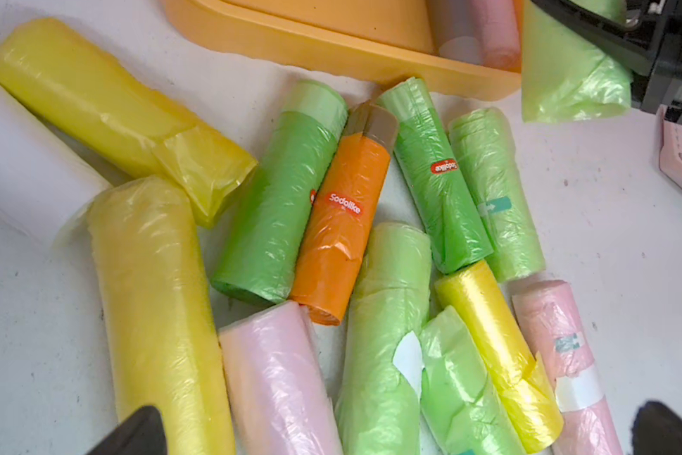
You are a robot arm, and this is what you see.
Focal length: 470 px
If a plan requires the pink roll at 276,387 to be right of the gripper in the camera view, is that requirement met?
Answer:
no
In a mirror-image copy of the picture, is the long yellow roll at 145,239 farther left than the pink roll at 276,387?
Answer:
no
Should an alarm that triggers when the long yellow roll at 145,239 is left of the gripper in the camera view stay silent?
Answer:
no
